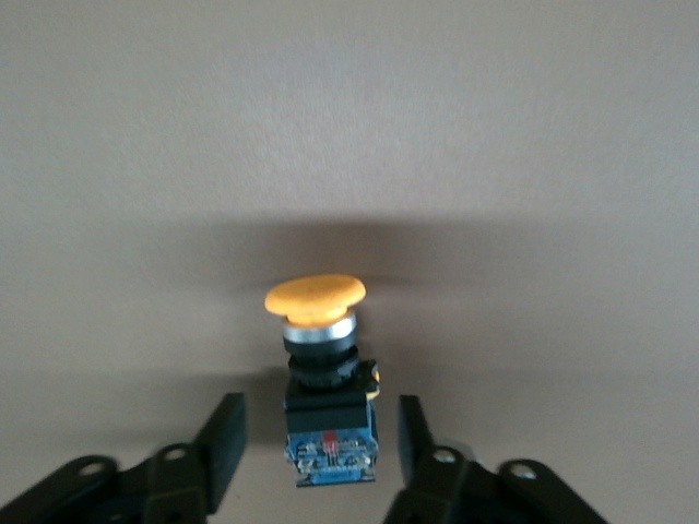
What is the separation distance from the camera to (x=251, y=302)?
0.184 meters

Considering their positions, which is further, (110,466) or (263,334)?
(263,334)

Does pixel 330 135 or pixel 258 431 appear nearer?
pixel 330 135

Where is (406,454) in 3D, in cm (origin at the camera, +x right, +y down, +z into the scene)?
(1.7, 5.8, 12.8)

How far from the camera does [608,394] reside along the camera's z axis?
188 mm

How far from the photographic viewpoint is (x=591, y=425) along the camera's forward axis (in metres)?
0.191

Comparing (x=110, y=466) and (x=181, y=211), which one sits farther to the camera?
(x=181, y=211)

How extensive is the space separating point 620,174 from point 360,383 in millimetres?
137

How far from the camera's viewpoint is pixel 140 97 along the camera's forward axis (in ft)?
0.559

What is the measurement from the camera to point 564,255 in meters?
0.179

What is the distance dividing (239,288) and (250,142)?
0.203ft

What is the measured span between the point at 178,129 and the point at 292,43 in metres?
0.058

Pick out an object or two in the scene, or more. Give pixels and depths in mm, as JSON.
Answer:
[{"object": "button", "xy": [322, 365], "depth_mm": 162}]

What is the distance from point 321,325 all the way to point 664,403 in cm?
16.0

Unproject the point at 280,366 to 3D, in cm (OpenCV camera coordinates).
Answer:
(-3.2, 4.6, 18.8)

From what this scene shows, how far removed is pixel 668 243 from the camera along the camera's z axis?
6.99 inches

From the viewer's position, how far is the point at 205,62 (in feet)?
0.551

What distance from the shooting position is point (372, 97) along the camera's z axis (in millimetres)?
169
